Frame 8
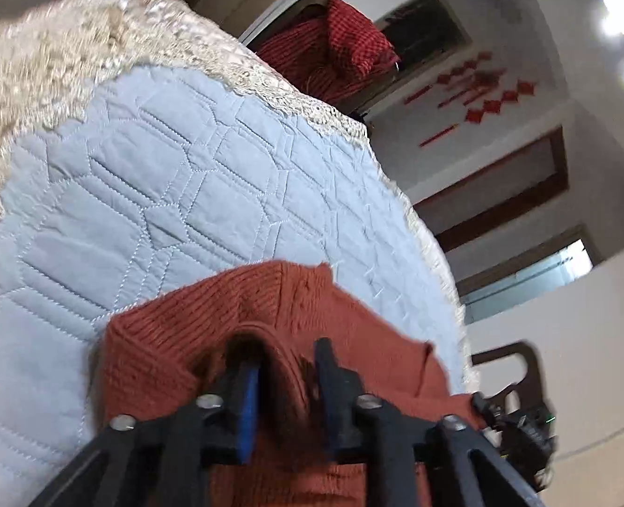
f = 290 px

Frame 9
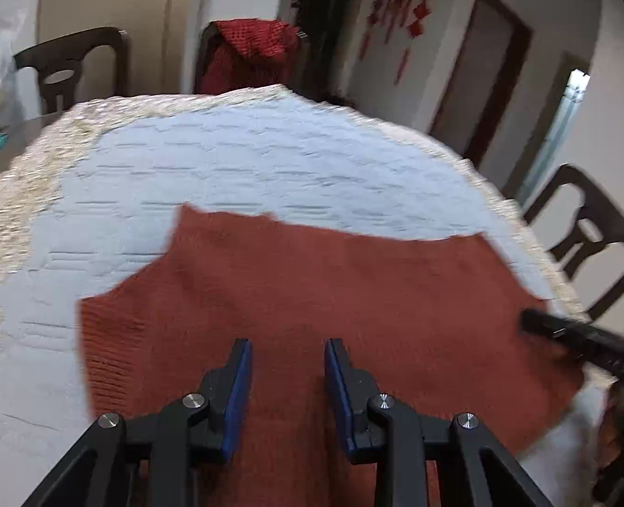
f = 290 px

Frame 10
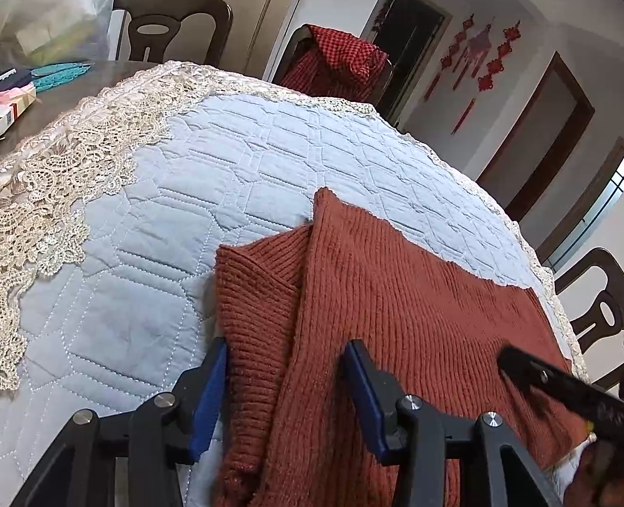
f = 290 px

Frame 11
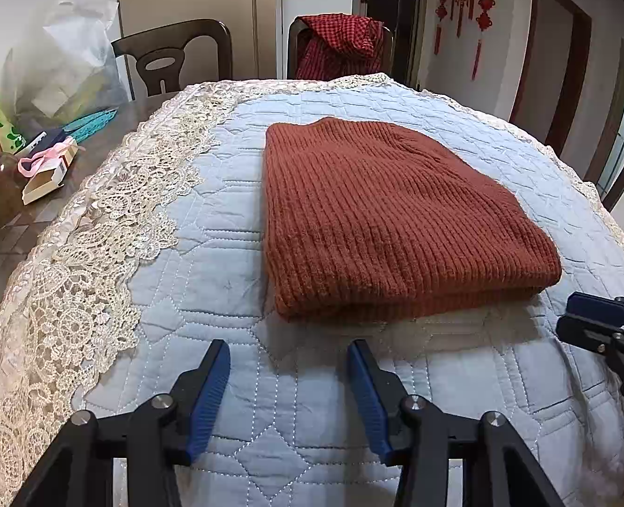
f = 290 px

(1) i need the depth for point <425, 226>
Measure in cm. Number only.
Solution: 13.6
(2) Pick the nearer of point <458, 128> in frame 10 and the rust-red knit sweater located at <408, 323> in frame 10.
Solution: rust-red knit sweater located at <408, 323> in frame 10
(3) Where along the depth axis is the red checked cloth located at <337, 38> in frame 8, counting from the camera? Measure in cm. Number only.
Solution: 64.5
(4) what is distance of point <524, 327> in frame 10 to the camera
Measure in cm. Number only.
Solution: 22.4
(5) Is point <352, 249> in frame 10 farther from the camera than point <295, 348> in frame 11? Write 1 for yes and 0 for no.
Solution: 1
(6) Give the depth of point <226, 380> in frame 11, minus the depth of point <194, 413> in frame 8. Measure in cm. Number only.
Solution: 4.5
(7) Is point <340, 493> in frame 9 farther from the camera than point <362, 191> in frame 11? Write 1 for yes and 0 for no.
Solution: 0
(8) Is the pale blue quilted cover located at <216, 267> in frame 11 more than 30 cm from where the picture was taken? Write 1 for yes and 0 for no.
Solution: 0
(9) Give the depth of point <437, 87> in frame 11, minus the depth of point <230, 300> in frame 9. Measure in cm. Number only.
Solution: 253.7
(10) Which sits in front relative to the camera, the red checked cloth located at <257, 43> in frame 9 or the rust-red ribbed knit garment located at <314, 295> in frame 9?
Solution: rust-red ribbed knit garment
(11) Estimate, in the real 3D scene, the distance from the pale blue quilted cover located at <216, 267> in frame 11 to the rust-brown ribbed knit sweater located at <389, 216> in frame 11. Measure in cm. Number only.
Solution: 9.8
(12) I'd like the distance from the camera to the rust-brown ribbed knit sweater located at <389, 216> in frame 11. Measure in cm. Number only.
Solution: 13.9
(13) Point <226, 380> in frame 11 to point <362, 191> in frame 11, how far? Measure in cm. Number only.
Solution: 11.5
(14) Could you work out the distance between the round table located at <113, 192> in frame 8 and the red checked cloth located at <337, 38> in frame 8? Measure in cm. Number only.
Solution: 81.0
